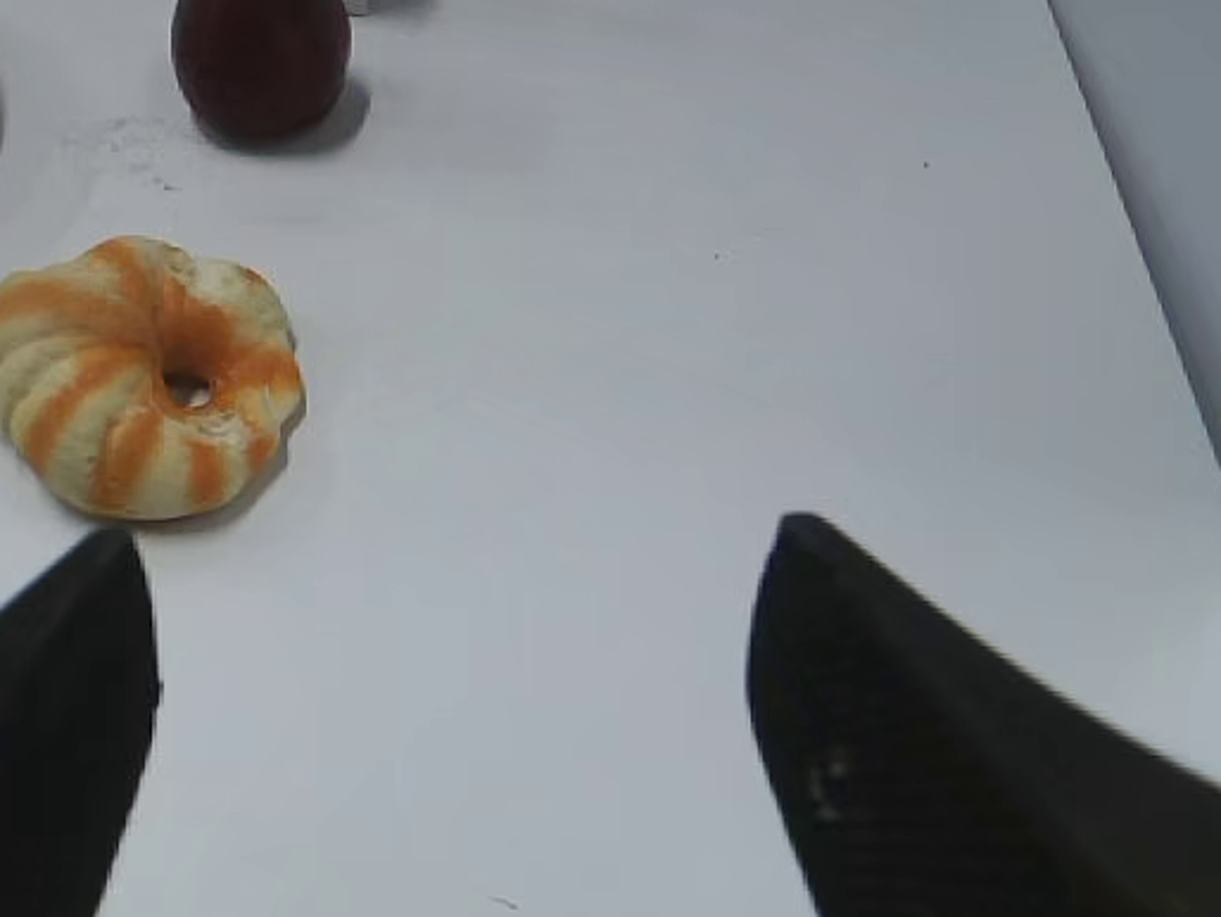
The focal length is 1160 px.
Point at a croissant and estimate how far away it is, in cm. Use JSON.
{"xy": [138, 374], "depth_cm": 37.5}
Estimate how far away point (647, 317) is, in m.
0.466
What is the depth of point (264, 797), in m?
0.342
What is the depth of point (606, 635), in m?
0.378
